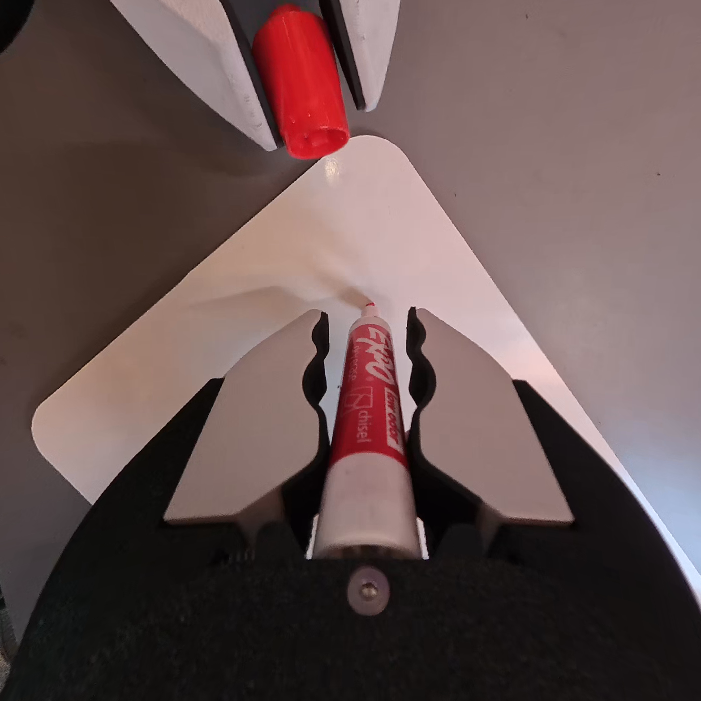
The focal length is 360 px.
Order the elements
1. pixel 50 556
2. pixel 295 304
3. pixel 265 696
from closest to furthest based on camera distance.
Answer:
pixel 265 696, pixel 295 304, pixel 50 556

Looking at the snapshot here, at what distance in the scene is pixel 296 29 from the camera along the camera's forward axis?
0.241ft

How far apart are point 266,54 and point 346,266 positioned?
0.301 feet

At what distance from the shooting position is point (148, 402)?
186 mm

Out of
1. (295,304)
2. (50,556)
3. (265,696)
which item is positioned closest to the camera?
(265,696)

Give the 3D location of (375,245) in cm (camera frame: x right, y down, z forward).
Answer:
(1.2, -4.8, 16.0)

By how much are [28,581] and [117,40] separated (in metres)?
0.278

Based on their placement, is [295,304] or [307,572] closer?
[307,572]

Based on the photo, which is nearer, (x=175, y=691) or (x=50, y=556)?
(x=175, y=691)

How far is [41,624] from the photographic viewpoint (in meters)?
0.054

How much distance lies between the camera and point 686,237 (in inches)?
5.85

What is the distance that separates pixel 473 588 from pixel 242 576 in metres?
0.032

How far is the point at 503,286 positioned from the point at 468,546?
0.129 meters

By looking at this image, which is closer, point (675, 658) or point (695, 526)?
point (675, 658)

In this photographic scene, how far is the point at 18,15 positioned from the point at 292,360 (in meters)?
0.188

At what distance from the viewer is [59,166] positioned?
0.164 m

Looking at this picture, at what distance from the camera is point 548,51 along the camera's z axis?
0.137 m

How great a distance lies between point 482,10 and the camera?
0.136m

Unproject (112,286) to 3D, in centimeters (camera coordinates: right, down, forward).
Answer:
(-11.1, -3.1, 17.5)

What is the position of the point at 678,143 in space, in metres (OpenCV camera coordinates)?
(0.138, -0.087, 0.141)

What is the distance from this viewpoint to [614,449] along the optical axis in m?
0.173

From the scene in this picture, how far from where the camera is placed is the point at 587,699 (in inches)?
1.60

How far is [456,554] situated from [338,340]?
12.2cm
